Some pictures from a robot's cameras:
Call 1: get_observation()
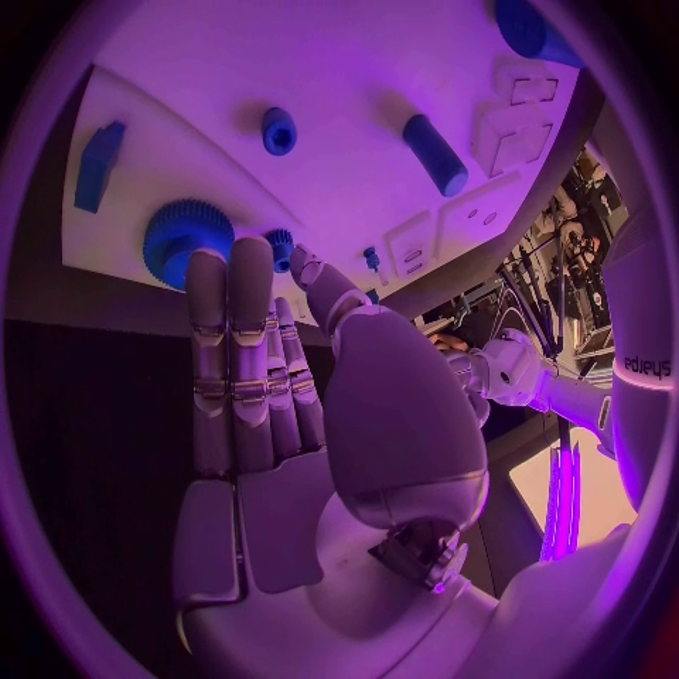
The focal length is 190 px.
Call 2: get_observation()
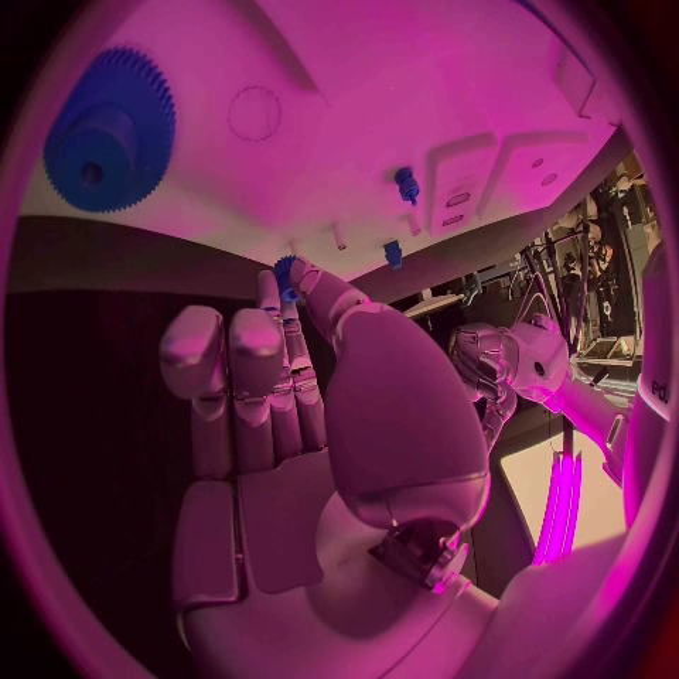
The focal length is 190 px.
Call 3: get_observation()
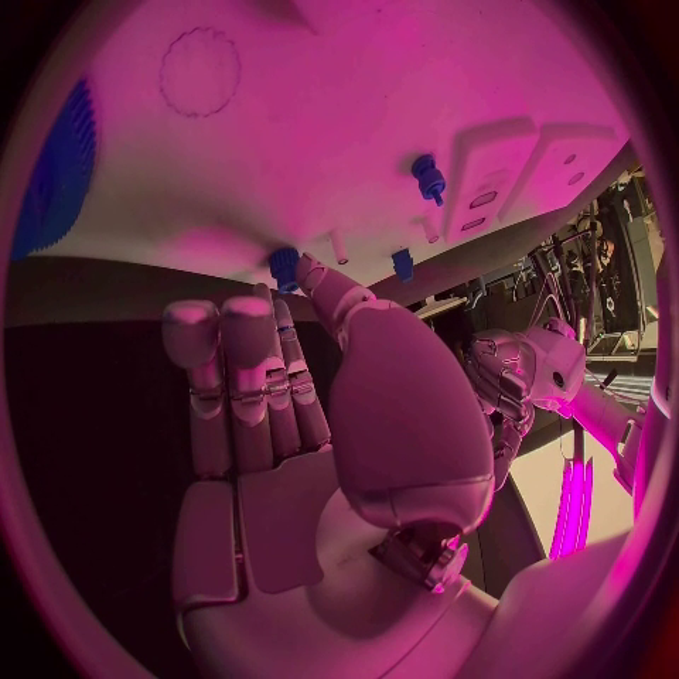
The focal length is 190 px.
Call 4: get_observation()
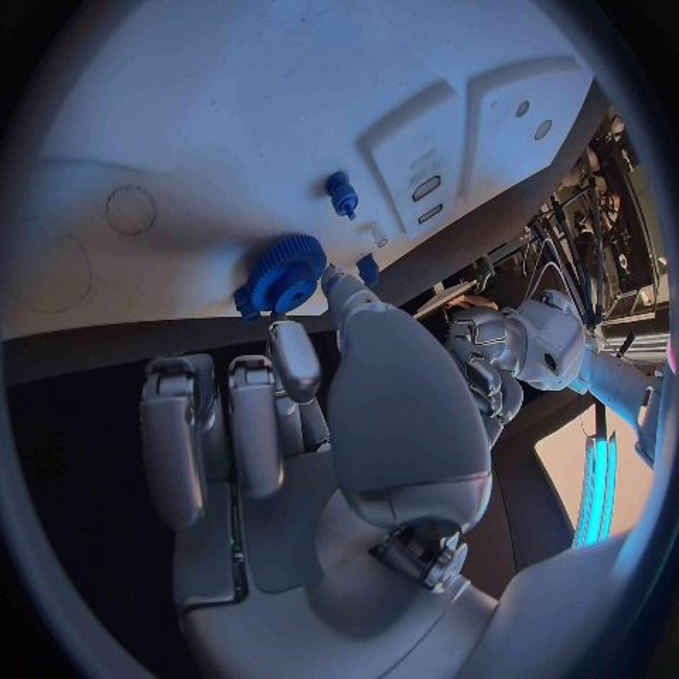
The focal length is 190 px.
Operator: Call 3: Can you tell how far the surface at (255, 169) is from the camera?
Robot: 6.1 cm
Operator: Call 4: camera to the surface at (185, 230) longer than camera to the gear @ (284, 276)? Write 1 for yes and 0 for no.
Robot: 0
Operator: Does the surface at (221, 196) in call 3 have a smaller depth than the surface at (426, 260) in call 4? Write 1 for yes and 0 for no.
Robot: 1
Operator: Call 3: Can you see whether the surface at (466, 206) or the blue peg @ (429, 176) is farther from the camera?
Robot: The surface at (466, 206)
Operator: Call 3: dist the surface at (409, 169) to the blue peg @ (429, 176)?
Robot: 1.2 cm
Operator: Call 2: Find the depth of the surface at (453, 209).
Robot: 14.8 cm
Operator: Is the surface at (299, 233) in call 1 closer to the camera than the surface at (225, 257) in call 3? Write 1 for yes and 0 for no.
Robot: 0
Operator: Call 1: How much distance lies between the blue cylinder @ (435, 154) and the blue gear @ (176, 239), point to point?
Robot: 14.0 cm
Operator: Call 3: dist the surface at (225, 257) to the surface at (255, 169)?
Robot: 5.9 cm
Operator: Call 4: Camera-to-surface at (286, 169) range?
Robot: 7.3 cm
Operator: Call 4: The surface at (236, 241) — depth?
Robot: 9.7 cm
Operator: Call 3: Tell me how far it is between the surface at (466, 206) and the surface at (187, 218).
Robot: 17.4 cm
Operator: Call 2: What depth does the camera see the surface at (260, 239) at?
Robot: 14.3 cm
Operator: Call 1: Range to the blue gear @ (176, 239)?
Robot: 8.1 cm
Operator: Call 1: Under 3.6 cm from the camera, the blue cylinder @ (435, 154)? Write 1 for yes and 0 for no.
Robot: 0
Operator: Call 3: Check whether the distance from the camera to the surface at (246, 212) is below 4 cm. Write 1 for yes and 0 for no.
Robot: 0
